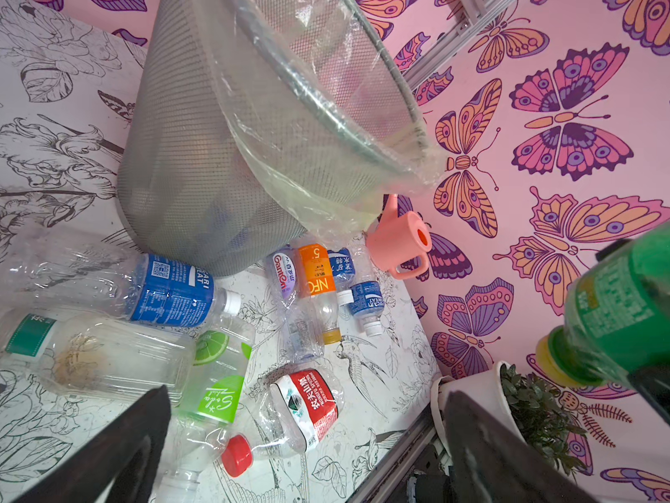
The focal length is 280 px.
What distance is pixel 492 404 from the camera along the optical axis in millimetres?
565

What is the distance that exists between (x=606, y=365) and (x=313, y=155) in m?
0.187

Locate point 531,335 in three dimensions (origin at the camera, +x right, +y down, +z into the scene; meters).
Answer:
(0.415, 0.167, 0.651)

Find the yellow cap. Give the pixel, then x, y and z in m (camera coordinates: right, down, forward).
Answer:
(551, 361), at (0.137, 0.066, 0.196)

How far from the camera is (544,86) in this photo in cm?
62.8

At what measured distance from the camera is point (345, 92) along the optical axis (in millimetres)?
364

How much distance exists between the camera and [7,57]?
0.286 meters

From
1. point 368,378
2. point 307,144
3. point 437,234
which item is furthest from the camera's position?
point 437,234

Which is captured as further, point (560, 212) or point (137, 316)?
point (560, 212)

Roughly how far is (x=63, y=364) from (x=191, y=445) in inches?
5.16

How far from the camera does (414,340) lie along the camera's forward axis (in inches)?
27.20

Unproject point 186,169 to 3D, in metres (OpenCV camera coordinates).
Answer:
(-0.123, -0.063, 0.221)

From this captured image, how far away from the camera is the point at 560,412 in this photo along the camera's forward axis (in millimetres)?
540

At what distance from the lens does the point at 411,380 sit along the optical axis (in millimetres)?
613

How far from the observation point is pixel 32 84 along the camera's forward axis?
294 mm

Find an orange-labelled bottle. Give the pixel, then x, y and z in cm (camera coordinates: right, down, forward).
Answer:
(316, 279), at (-3.2, 4.2, 44.9)

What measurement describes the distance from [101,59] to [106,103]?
0.079 meters

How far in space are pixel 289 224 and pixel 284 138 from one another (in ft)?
0.331

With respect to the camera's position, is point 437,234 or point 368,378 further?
point 437,234
